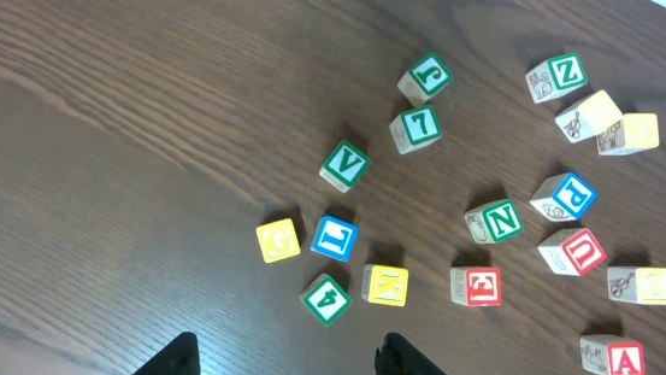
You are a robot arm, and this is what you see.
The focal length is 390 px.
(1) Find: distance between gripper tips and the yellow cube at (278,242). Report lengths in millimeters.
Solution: 224
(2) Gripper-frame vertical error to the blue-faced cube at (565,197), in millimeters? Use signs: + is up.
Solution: -57
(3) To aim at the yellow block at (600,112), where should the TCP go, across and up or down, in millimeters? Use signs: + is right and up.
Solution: [+272, +6]
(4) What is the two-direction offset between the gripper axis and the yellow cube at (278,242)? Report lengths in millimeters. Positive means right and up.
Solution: [-5, -87]
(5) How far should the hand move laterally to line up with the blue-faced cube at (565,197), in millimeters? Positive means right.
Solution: +236
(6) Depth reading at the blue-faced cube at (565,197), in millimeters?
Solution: 328
